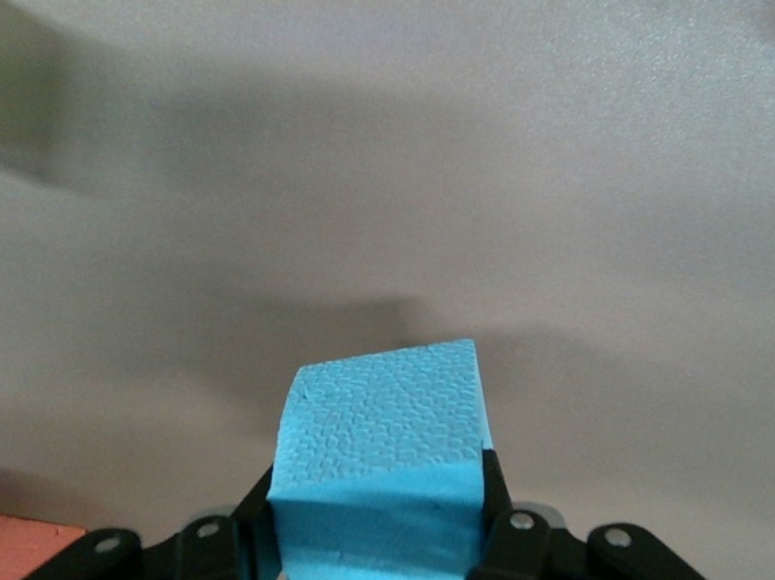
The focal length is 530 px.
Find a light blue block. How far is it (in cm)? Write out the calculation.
Location: (378, 495)
Opposite edges: (273, 472), (482, 472)
Size in the image = 482 - 273 = 209 px
True size ≈ 5.0 cm
Depth = focal length × true size / size in the image = 530 × 5.0 / 209 = 12.7 cm
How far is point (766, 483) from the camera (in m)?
0.235
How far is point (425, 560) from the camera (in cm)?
12.7
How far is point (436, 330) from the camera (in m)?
0.221
